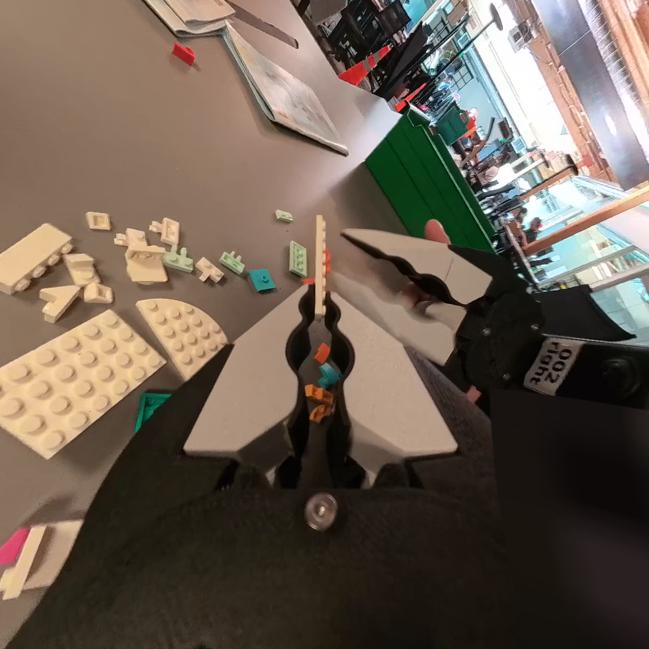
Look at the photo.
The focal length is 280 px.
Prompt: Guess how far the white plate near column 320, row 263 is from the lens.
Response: 14.1 cm

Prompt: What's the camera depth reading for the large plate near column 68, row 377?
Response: 10.2 cm

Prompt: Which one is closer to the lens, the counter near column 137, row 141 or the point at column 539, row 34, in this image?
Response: the counter near column 137, row 141

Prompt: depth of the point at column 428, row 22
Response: 474.1 cm

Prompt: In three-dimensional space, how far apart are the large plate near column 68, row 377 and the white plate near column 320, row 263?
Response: 11.1 cm

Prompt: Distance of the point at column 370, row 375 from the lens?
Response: 8.4 cm

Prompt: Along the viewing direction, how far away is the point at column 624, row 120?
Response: 427.0 cm

